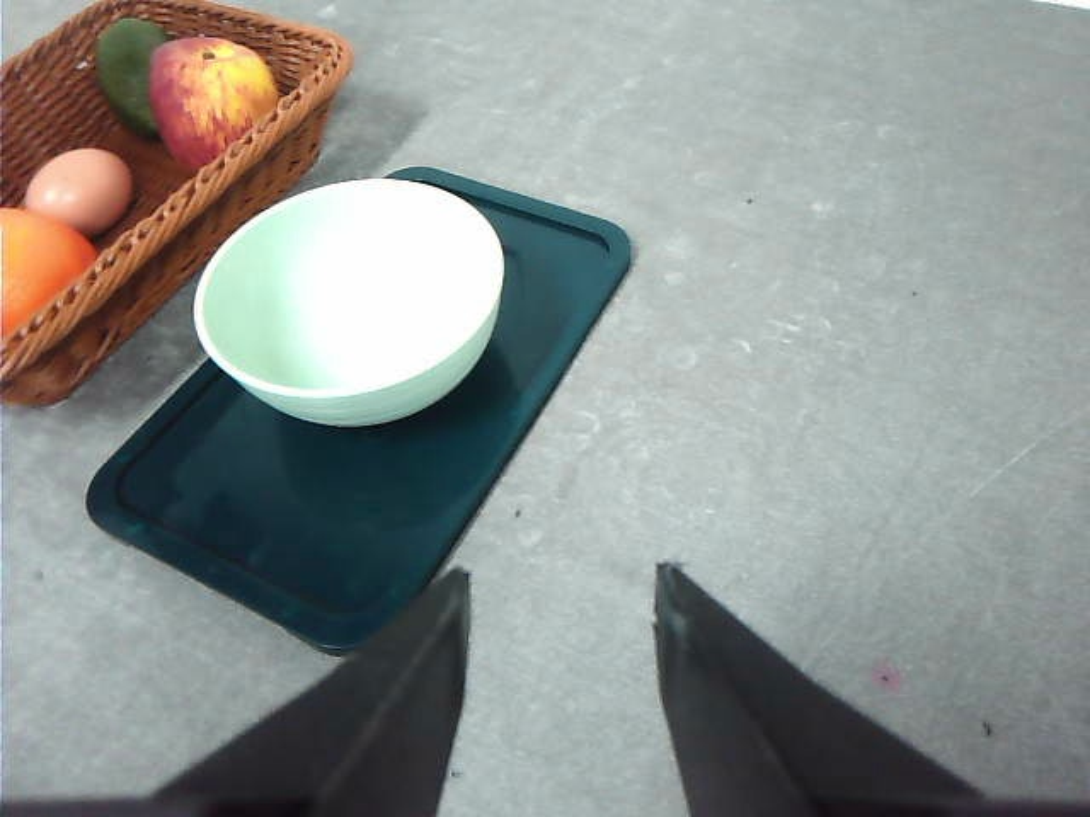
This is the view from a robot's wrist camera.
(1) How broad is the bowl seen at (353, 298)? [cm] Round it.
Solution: 13 cm
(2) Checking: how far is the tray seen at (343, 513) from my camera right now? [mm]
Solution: 339 mm
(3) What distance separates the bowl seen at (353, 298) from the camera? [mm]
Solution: 387 mm
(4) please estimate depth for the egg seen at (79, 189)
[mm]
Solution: 413 mm
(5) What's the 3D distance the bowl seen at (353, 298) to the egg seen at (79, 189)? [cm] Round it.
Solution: 17 cm
